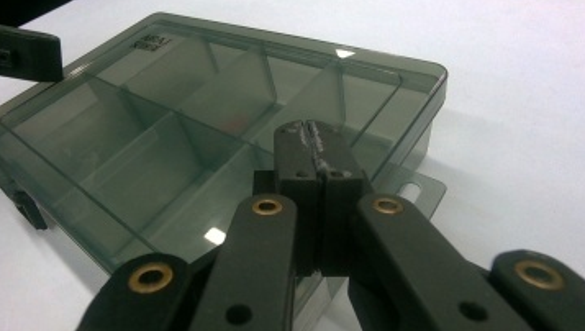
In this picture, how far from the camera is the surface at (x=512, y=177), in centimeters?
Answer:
15.8
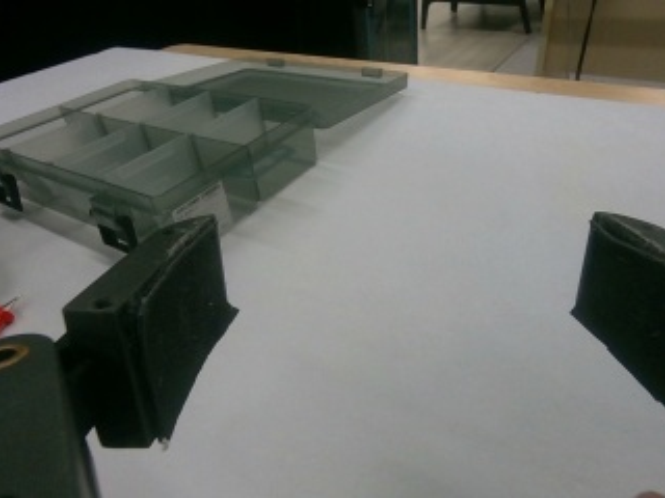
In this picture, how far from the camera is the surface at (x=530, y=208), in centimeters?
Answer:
25.1
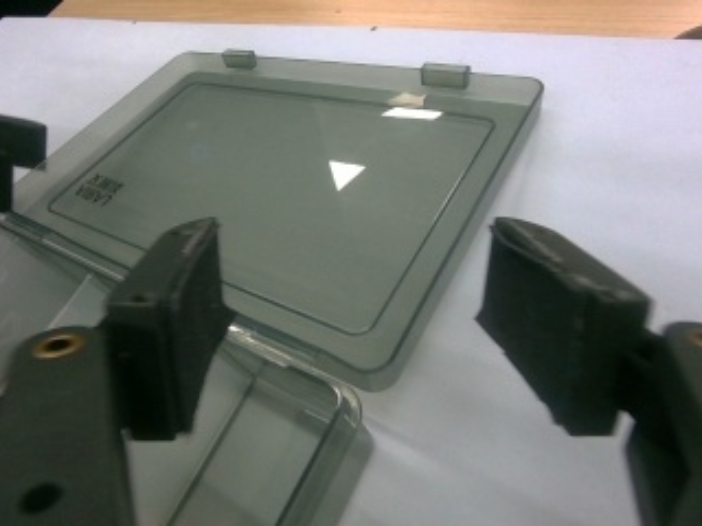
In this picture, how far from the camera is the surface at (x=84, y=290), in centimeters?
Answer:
14.7
